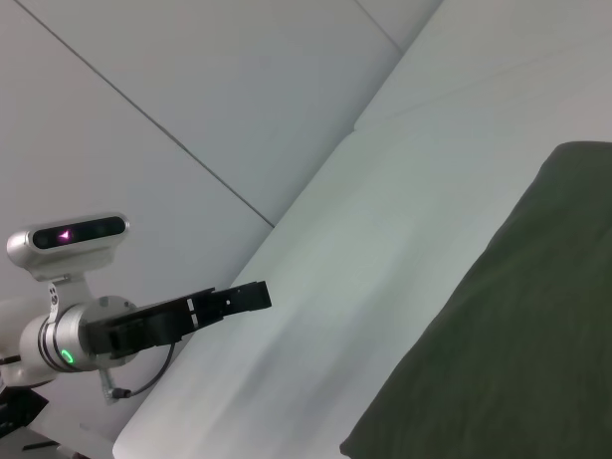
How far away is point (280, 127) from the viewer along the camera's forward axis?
0.973 m

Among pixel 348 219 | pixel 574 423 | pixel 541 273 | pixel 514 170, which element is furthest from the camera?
pixel 348 219

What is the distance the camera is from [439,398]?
377 mm

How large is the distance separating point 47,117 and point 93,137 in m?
0.063

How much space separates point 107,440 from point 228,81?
56.2cm

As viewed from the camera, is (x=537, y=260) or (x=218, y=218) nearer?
(x=537, y=260)

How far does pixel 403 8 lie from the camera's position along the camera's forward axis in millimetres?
1054

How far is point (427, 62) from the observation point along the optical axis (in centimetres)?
90.3

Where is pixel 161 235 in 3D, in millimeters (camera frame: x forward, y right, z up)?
(903, -215, -9)

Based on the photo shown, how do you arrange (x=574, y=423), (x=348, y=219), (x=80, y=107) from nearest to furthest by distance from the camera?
(x=574, y=423) → (x=348, y=219) → (x=80, y=107)

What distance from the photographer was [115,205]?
0.876 meters

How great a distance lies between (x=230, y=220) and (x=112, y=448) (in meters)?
0.366

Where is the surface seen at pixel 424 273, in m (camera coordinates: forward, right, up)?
(0.499, 0.098, -0.036)

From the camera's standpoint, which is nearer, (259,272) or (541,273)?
(541,273)

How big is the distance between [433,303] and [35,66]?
65.3 centimetres

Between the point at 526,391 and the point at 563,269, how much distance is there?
0.083m

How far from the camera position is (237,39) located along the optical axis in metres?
0.939

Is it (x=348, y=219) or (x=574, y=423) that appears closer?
(x=574, y=423)

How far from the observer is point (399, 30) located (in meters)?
1.053

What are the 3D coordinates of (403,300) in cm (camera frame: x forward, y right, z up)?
(49.6, 8.0, -5.8)

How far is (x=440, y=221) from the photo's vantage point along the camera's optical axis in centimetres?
53.9

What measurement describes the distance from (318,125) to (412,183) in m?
0.386

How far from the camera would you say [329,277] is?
647mm
